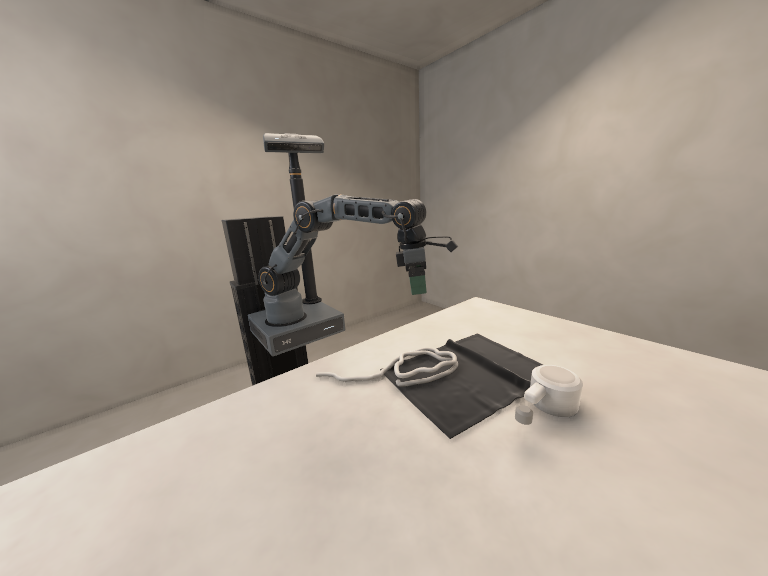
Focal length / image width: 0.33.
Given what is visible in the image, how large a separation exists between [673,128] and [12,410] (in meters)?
4.283

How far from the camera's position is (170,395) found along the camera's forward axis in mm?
2088

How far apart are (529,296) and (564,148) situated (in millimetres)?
1224

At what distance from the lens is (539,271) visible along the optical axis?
2.495 metres

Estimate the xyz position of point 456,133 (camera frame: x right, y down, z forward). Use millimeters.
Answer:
(722, -1539, 2832)

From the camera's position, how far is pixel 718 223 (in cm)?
164.6

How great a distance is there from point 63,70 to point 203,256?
118.7cm

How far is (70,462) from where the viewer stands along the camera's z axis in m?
0.652

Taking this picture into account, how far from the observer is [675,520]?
0.477m

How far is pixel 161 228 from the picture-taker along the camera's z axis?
195.2 centimetres

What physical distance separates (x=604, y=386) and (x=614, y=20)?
7.720 feet

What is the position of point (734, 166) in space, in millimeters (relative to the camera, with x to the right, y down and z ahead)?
(1920, -666, 1558)

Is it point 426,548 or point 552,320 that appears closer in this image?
point 426,548

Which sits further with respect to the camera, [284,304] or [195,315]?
[195,315]

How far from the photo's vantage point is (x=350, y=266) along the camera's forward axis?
2.969 metres

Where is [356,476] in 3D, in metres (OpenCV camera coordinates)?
(-0.056, 0.386, 0.583)

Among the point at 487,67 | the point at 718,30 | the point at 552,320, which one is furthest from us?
the point at 487,67

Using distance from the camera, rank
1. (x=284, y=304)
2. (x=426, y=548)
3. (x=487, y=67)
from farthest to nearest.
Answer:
1. (x=487, y=67)
2. (x=284, y=304)
3. (x=426, y=548)

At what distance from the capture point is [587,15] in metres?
1.890

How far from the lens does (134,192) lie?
6.013 ft

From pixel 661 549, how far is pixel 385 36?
3192 millimetres

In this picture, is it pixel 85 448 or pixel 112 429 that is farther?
pixel 112 429

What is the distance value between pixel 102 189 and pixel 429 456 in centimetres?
235.0
